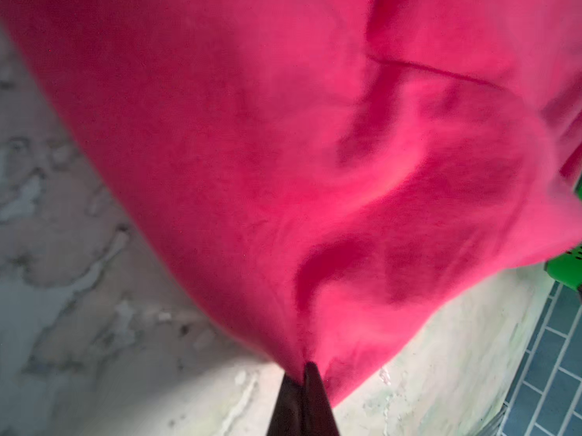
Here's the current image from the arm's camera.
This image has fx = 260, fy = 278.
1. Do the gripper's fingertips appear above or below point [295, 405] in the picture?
In the picture, the gripper's fingertips are above point [295, 405].
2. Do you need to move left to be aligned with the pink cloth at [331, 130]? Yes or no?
no
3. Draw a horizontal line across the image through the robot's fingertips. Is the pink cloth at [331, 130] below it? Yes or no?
No.
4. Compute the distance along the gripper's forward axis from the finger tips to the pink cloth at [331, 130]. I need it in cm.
Estimated 2.3 cm.
